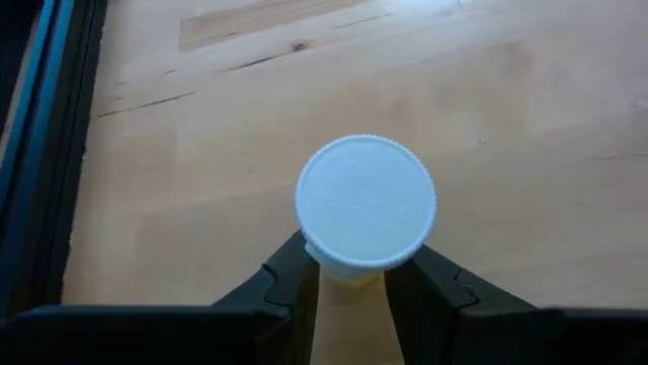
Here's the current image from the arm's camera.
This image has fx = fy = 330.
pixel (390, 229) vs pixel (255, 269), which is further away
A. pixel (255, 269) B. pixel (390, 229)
A
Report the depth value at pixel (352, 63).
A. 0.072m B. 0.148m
B
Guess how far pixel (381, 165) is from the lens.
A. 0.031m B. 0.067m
B
